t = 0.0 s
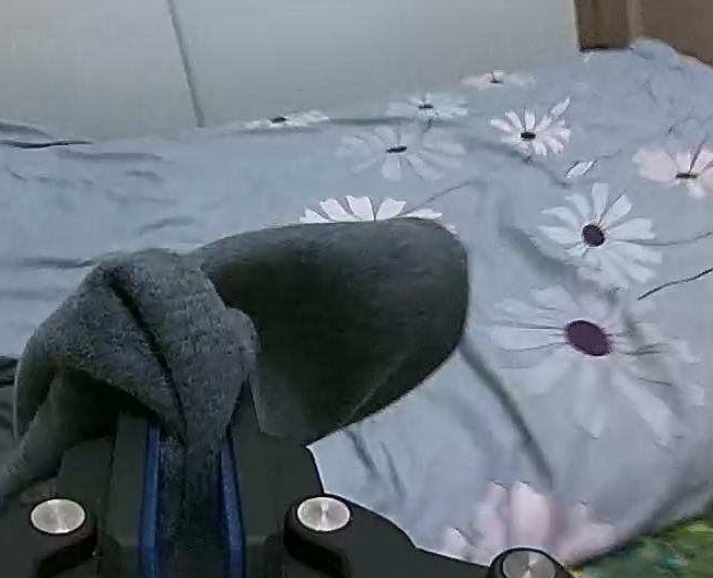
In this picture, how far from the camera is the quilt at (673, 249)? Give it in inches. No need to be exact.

About 24 in

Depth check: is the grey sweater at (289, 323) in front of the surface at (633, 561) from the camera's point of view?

Yes

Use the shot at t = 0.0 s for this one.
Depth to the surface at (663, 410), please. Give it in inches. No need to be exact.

About 18 in

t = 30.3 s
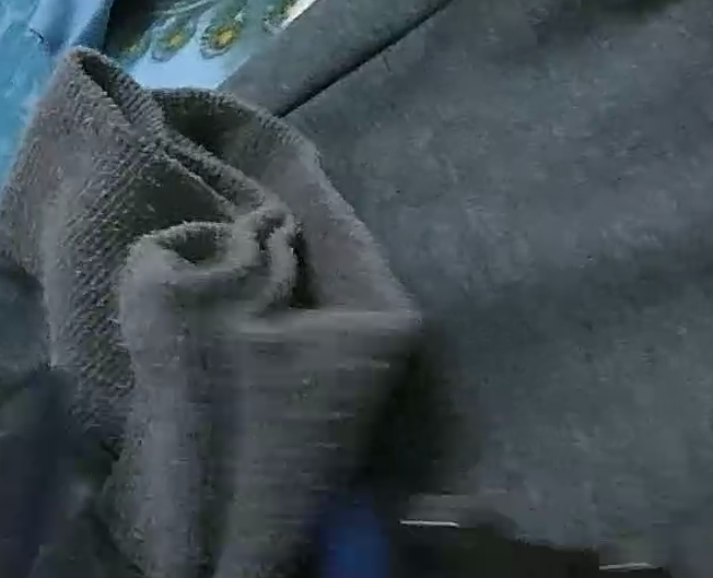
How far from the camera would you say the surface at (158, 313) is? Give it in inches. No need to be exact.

About 4 in

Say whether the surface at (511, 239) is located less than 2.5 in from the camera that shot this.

No

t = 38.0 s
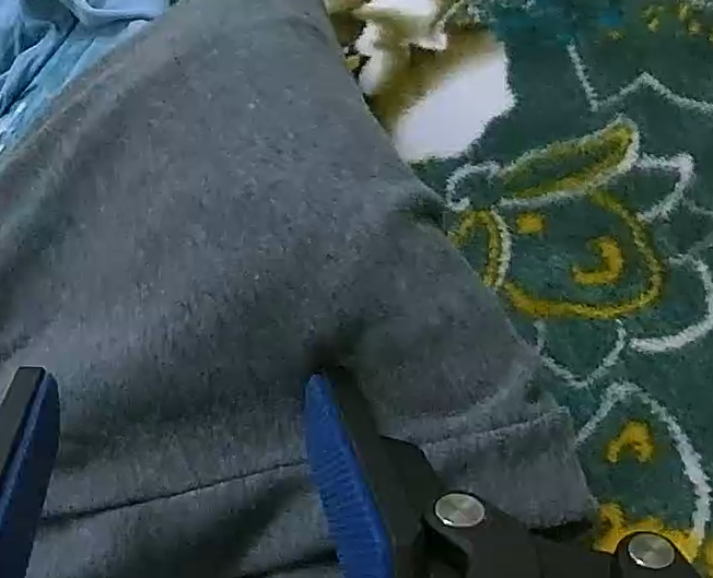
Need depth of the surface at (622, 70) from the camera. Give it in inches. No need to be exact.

About 7 in

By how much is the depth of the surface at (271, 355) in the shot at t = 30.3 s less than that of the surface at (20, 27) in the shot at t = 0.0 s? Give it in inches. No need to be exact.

50 in

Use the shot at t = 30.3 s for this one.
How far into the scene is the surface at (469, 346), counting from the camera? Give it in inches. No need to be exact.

About 5 in

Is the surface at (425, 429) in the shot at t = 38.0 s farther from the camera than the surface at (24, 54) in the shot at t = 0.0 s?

No

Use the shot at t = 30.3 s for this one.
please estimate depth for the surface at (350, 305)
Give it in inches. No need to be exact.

About 4 in

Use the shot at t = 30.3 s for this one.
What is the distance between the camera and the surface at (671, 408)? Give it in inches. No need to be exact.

About 4 in

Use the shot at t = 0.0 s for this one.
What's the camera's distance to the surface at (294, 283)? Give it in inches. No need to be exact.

About 5 in

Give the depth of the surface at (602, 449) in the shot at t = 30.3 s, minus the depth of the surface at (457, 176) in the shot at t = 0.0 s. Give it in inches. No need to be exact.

-31 in

